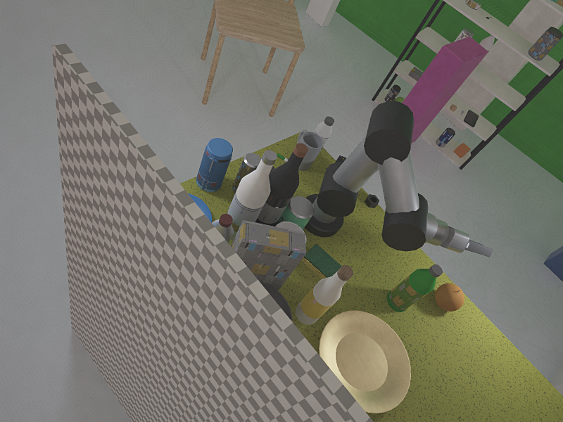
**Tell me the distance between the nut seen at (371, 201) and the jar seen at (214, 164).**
about 54.0 centimeters

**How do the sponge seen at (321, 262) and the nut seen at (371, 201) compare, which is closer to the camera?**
the sponge

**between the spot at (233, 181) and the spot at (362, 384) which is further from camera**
the spot at (233, 181)

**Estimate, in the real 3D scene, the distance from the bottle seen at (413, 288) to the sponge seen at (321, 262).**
about 24.5 centimeters

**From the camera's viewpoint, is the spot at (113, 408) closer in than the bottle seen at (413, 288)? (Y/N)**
N

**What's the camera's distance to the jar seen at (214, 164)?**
about 114.4 centimeters

